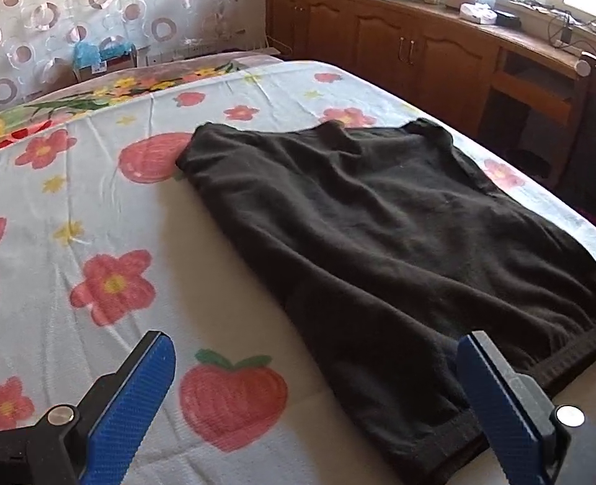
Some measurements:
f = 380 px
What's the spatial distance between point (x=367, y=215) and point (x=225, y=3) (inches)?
80.2 inches
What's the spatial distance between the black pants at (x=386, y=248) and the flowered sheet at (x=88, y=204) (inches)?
8.5 inches
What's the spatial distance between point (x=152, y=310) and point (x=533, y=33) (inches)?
67.0 inches
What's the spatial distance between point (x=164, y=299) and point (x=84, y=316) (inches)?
2.0 inches
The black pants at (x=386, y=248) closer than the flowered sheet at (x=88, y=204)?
Yes
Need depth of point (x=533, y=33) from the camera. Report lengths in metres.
1.216 metres
